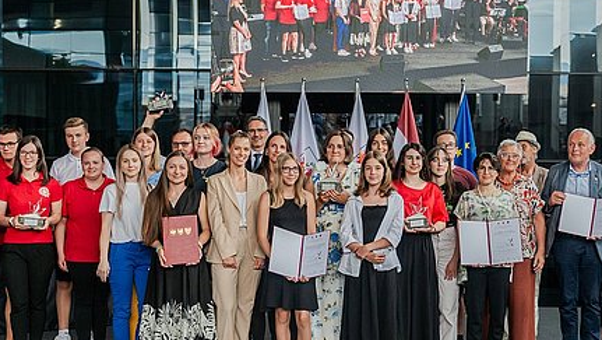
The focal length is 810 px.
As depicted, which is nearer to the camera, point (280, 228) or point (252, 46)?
point (280, 228)

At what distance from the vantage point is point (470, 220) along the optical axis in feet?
19.0

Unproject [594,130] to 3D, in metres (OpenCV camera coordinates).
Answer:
(3.49, -0.47, 9.59)

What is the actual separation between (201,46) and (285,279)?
4.70m

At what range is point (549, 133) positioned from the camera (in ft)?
31.3

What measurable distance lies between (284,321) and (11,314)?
2011 mm

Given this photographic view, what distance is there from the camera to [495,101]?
9.50 m

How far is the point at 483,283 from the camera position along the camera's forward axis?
19.2ft

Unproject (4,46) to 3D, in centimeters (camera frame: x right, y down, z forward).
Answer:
(-352, -146, 952)

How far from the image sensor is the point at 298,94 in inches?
376

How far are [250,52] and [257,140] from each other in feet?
8.65

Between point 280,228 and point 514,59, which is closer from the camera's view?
point 280,228

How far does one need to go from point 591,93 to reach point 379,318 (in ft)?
17.5

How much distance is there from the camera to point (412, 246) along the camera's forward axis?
5680 millimetres

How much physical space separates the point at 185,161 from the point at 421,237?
5.69ft

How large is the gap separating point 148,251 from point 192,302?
488 millimetres

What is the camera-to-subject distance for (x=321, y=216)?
5.73 m

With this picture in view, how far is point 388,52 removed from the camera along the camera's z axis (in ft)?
30.7

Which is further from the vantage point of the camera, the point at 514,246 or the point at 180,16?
the point at 180,16

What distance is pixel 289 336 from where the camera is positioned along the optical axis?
225 inches

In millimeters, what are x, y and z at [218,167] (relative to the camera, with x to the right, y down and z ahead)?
(-619, -21, 6048)
